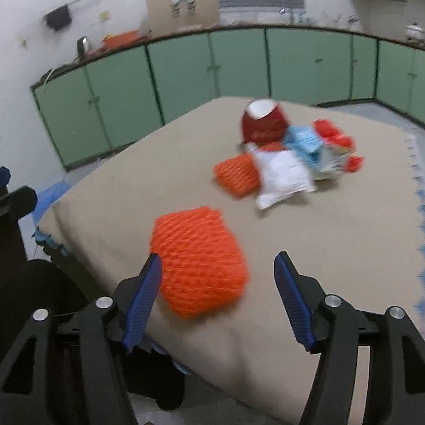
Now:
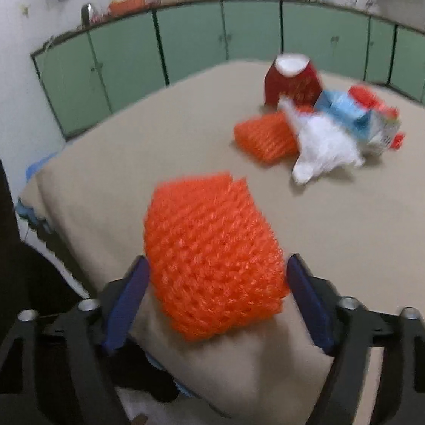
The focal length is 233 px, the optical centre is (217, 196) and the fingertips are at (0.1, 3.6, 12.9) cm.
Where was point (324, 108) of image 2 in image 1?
[288, 144]
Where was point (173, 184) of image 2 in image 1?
[167, 215]
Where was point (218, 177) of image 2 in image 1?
[200, 209]
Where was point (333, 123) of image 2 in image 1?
[294, 157]
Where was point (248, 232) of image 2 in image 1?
[222, 246]
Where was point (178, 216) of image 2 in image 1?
[172, 237]
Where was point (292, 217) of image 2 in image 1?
[256, 235]
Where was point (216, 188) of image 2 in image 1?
[198, 217]
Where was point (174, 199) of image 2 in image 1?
[169, 225]
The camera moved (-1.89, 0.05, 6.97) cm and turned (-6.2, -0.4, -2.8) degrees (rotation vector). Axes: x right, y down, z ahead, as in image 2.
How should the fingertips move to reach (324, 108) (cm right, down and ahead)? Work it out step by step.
Match in image 1: (288, 144)
Lens distortion: too large to triangulate
Depth by eye: about 26.4 cm
Right of the camera: about 13.8 cm
Down from the camera: about -11.4 cm
Offset = (right, down, depth) - fingertips = (13.8, -11.4, 26.4) - (0.1, 3.6, 12.9) = (13.7, -15.0, 13.5) cm
Would closing now pinch that exact spot? no
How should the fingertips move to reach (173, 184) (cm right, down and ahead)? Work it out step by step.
Match in image 1: (167, 215)
Lens distortion: small
Without the rotation = (167, 215) rotated by (6.2, 0.4, 2.8) degrees = (169, 187)
Shift in x = 169 - 173 = -4 px, too small to triangulate
Depth by eye: about 16.7 cm
Right of the camera = (x - centre x) * depth / focal length = (173 - 217) * 16.7 / 233 = -3.2 cm
Down from the camera = (y - centre y) * depth / focal length = (184 - 196) * 16.7 / 233 = -0.9 cm
Offset = (right, down, depth) - fingertips = (-3.2, -0.9, 16.7) - (0.1, 3.6, 12.9) = (-3.3, -4.5, 3.8) cm
Would closing now pinch that exact spot? no
